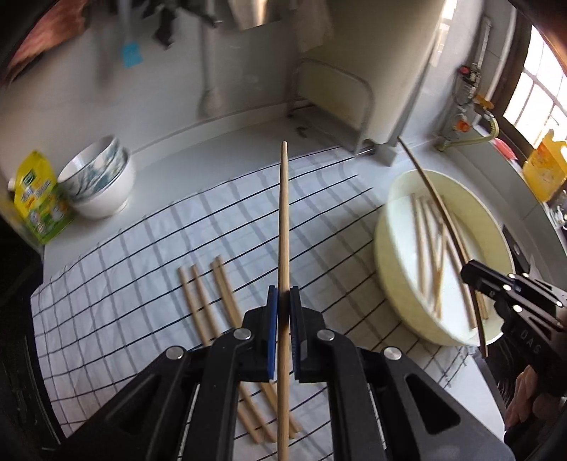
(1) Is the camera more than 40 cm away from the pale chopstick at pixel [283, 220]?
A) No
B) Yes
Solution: A)
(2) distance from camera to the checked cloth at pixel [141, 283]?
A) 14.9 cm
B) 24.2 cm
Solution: B)
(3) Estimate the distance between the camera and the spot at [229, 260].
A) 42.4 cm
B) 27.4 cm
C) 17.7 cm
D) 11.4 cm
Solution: B)
